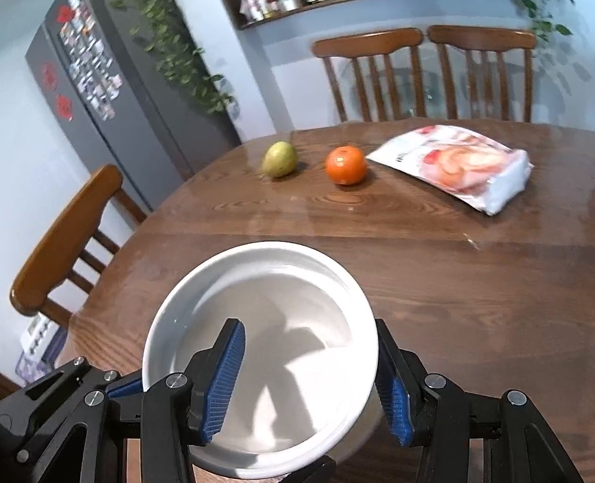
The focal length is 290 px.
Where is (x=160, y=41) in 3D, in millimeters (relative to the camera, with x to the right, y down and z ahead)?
(-598, -874, 945)

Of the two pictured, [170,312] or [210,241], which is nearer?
[170,312]

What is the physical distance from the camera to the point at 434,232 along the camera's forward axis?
304mm

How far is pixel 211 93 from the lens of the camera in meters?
1.238

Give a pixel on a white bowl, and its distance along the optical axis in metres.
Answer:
(259, 305), 0.128 metres

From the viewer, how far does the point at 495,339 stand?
19.8 centimetres

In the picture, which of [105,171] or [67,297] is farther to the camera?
[67,297]

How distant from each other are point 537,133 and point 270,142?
1.846 feet

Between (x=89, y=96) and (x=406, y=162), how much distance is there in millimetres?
1399

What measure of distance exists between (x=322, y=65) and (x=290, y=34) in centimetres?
21.6

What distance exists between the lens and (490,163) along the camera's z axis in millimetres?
266

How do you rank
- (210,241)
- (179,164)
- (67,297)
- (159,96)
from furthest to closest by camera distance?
1. (67,297)
2. (179,164)
3. (159,96)
4. (210,241)

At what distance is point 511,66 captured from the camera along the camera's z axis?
776 mm

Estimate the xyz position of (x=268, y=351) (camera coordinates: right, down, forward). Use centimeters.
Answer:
(-1.4, 5.3, 13.4)

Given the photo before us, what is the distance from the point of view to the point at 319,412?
0.360 ft

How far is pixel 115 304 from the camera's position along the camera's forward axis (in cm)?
40.4

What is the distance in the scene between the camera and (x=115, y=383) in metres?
0.100

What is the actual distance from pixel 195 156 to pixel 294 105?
0.574 metres
